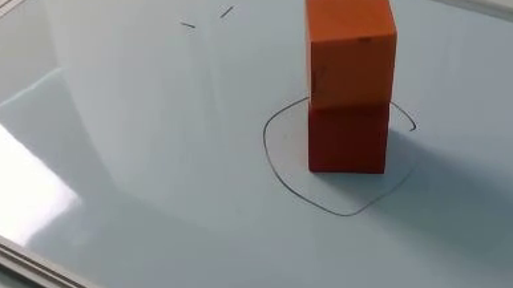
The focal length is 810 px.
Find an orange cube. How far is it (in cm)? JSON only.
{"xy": [351, 31], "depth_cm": 45.8}
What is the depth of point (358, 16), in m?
0.467
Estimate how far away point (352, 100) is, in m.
0.484
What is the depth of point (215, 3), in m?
0.673
